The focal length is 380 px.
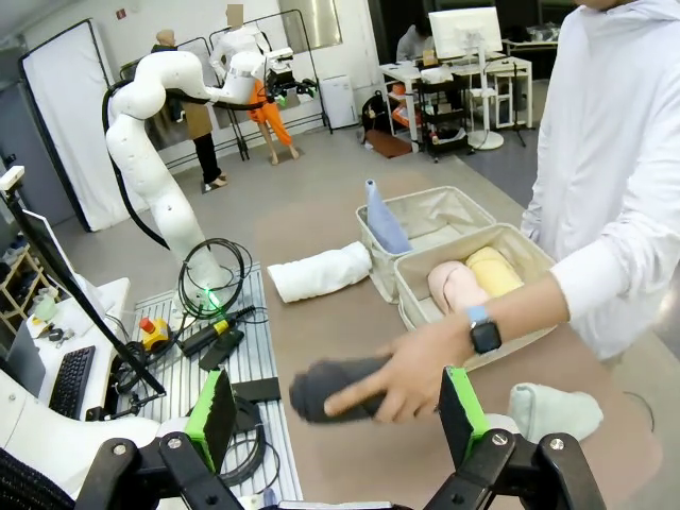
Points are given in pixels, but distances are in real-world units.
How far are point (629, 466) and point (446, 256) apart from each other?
22.00 inches

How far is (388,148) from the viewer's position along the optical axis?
352.9 centimetres

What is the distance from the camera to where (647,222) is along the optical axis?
1.254 feet

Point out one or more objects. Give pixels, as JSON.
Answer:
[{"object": "grey roll", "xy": [329, 389]}]

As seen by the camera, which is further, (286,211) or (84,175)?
(84,175)

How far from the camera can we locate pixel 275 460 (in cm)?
75.9

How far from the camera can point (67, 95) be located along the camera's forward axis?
114.66 inches

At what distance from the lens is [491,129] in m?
3.51

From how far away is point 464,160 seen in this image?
316.2 centimetres

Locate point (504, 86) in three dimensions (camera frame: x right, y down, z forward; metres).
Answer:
(1.624, -1.763, 3.302)

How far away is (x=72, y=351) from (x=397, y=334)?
1042mm

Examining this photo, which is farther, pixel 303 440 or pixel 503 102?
pixel 503 102

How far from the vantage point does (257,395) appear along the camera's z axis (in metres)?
0.88

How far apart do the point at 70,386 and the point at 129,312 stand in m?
0.36

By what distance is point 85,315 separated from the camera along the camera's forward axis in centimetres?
116.3

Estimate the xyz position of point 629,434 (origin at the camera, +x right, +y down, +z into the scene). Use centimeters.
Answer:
(50.0, 29.3, 48.3)

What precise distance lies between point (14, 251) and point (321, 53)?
3.65 metres

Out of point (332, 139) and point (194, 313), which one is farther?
point (332, 139)
